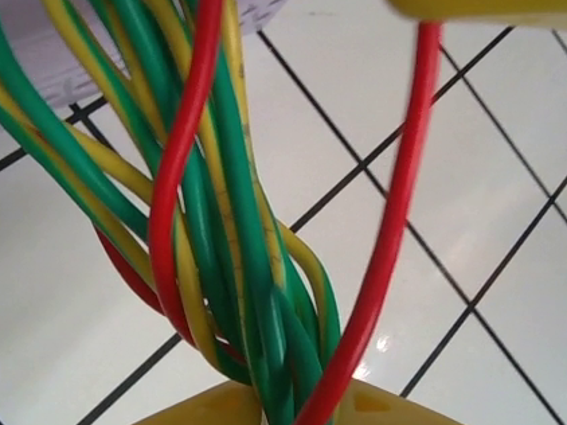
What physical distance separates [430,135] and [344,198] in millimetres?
72

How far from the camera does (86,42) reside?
0.07 meters

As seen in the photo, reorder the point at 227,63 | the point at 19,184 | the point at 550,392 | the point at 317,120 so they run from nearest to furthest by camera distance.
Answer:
the point at 227,63 < the point at 19,184 < the point at 317,120 < the point at 550,392

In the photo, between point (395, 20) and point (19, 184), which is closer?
point (19, 184)

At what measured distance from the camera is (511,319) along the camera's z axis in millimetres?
305

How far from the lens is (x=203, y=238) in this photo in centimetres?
7.0

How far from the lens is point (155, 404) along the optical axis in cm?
21.9

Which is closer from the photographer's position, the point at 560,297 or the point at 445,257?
the point at 445,257

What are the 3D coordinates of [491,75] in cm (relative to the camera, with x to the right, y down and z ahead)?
(13.2, -8.7, 33.6)

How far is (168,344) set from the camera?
0.23 m

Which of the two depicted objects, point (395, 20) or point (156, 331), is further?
point (395, 20)

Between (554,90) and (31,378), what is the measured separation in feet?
1.16

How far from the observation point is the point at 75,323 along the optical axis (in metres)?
0.21

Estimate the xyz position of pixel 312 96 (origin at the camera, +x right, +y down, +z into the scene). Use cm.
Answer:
(1.5, -6.1, 27.8)

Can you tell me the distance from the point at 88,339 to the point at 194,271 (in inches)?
6.38

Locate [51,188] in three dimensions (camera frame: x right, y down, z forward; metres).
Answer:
(-0.095, -0.010, 0.218)

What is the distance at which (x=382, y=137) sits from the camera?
11.48 inches

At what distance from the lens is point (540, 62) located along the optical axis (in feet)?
1.18

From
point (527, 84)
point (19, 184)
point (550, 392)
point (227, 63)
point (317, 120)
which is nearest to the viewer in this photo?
point (227, 63)

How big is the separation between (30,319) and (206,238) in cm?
16.6

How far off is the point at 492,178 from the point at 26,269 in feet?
0.84

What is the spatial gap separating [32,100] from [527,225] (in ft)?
1.04

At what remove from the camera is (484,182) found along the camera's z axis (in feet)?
1.04
